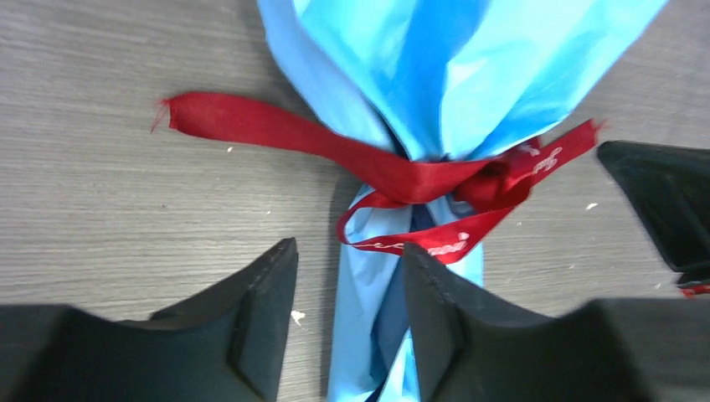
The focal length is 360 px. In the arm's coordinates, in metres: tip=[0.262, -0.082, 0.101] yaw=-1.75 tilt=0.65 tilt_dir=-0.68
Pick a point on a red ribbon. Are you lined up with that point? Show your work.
Red ribbon: at (491, 183)
Going straight down, the gripper lands at: (300, 189)
Offset right in the picture ≈ 0.089 m
Offset up in the picture ≈ 0.013 m
Picture right, in the arm's axes = (cos(yaw), sin(yaw)) = (cos(-1.75), sin(-1.75)) = (-0.178, -0.984)
Picture up, in the arm's axes = (-sin(yaw), cos(yaw)) = (0.984, -0.178)
Move = offset right * picture right + offset up * picture up = 0.089 * (-0.178, -0.984) + 0.013 * (0.984, -0.178) = (-0.003, -0.090) m
Target = tip + move = (0.262, -0.082) + (-0.003, -0.090) = (0.259, -0.172) m
Distance to move = sqrt((-0.003)^2 + (-0.090)^2) = 0.090 m
Lined up (within 0.02 m)? 0.090 >= 0.02, so no
